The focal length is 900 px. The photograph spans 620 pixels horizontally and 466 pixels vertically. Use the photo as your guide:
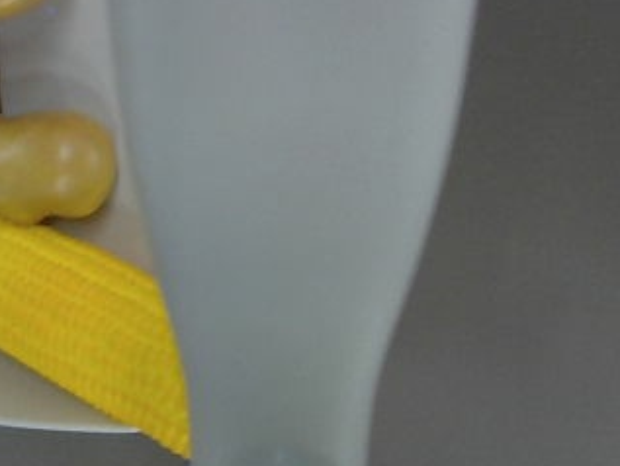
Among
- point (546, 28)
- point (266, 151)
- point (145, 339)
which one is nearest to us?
point (266, 151)

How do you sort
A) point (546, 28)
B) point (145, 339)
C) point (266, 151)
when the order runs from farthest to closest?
1. point (145, 339)
2. point (546, 28)
3. point (266, 151)

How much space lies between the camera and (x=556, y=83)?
27.5cm

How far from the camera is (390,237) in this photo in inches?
5.97

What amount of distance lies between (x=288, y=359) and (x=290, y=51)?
0.162ft

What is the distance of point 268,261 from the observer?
14.3cm

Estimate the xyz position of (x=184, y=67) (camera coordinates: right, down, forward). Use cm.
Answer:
(-1.9, -2.5, 13.6)

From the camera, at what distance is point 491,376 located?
1.048ft

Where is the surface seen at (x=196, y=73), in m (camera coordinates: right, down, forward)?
(-0.017, -0.024, 0.136)

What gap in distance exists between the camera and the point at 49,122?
12.15 inches

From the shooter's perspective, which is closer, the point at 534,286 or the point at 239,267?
the point at 239,267

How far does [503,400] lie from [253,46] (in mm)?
219

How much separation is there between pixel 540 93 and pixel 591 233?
47mm

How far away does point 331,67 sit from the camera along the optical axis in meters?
0.137

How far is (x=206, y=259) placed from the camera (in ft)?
0.473

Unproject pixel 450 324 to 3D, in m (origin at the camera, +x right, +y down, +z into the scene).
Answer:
(0.047, 0.031, 0.315)

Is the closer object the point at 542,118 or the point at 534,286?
the point at 542,118

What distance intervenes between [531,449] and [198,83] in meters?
0.233

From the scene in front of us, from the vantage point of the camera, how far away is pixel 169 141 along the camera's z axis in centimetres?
14.1

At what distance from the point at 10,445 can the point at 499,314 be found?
0.735 feet

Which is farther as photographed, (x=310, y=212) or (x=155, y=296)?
(x=155, y=296)

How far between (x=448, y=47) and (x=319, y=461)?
74 mm

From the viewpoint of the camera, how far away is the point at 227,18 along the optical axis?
0.435 feet
